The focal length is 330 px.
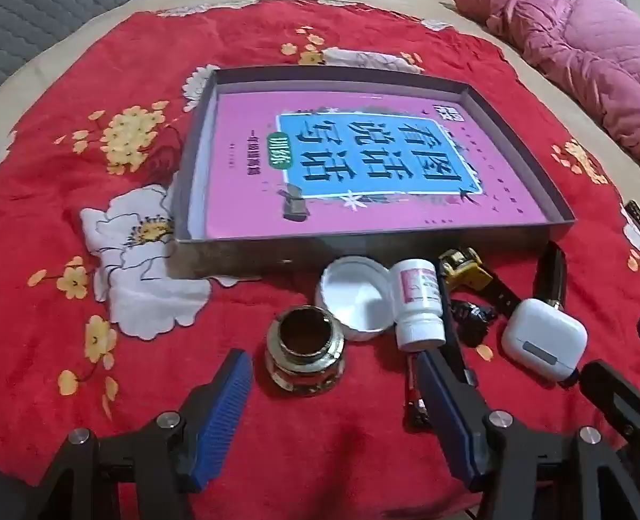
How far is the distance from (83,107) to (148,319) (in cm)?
29.3

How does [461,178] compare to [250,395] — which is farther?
[461,178]

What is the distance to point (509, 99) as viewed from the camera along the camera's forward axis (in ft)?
1.33

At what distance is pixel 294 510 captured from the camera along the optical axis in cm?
12.5

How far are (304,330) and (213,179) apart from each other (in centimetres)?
14.1

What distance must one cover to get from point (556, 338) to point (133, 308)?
9.97 inches

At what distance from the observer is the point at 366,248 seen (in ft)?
0.63

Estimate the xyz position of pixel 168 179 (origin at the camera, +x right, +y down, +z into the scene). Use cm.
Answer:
(-11.5, -6.1, 22.4)

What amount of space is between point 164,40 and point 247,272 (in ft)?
1.52

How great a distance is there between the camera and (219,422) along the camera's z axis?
3.24 inches

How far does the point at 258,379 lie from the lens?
6.26 inches

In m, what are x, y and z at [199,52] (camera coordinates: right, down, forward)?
(-0.169, -0.286, 0.361)

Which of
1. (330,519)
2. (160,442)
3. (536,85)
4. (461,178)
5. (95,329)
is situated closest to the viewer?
(160,442)

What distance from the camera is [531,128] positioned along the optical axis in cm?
37.1

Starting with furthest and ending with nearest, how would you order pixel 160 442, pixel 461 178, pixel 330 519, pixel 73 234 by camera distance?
pixel 461 178 → pixel 73 234 → pixel 330 519 → pixel 160 442

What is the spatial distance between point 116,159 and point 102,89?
0.500ft

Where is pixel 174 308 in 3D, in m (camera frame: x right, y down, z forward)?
(-0.080, 0.026, 0.166)

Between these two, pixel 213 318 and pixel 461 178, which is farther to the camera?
pixel 461 178

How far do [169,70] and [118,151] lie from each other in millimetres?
154

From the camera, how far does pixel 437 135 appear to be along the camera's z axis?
0.980 ft

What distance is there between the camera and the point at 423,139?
0.29 m

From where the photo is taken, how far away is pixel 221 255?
0.18 m

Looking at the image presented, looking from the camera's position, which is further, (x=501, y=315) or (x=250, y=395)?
(x=501, y=315)
